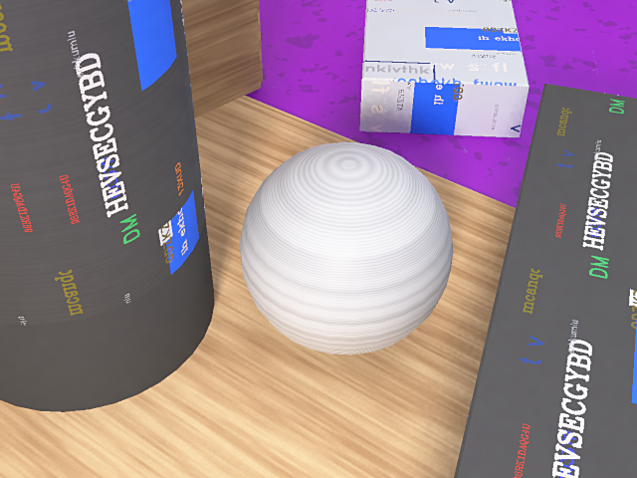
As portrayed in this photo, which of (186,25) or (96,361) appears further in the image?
(186,25)

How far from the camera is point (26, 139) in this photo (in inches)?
7.78

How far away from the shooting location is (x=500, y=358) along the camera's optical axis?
0.692ft

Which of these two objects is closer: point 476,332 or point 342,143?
point 342,143

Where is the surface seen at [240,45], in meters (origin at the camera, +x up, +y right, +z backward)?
(0.085, -0.034, -0.378)

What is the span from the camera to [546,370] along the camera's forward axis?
208 millimetres

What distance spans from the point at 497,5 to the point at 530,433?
265 mm

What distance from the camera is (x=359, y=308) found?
24.2 cm

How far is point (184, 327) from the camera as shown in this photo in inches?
10.66

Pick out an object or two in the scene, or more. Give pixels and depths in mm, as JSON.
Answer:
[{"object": "ball", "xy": [346, 248], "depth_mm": 237}]

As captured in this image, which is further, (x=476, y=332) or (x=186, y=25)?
(x=186, y=25)

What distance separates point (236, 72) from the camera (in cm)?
38.5

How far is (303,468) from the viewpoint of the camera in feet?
0.821

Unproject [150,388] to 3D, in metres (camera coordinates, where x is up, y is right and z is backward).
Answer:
(-0.047, -0.053, -0.271)

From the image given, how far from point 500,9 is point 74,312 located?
10.26 inches

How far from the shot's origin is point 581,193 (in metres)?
0.258

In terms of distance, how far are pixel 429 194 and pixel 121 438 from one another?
11.7 centimetres

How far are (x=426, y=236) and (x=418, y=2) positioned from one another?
199mm
